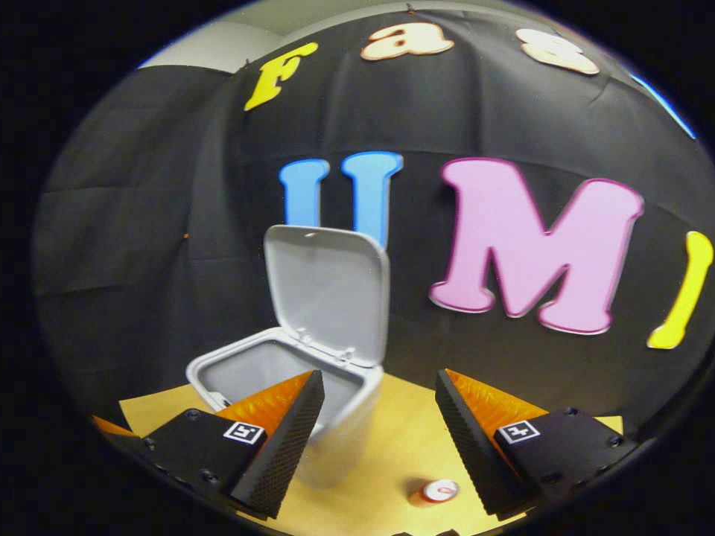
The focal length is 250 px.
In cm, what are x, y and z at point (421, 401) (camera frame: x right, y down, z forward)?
(15.5, 38.0, 49.2)

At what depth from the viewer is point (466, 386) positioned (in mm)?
106

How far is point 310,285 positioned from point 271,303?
1.816 feet

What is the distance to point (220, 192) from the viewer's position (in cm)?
60.5

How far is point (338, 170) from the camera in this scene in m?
0.461

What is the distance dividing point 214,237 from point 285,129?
0.436 metres

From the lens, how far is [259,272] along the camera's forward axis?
72.1 cm

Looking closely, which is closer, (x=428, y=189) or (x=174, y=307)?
(x=428, y=189)

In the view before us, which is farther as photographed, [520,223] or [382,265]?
[520,223]

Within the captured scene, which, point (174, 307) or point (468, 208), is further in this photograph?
point (174, 307)

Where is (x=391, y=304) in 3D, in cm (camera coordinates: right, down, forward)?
(7.1, 8.7, 49.3)

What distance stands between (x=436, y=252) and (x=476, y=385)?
0.326 meters

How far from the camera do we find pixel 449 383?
11.2 centimetres

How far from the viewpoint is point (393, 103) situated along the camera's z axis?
1.191ft

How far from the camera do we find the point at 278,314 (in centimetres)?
35.3

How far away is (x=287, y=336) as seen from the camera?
34.5 centimetres

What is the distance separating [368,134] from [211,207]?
1.754 feet
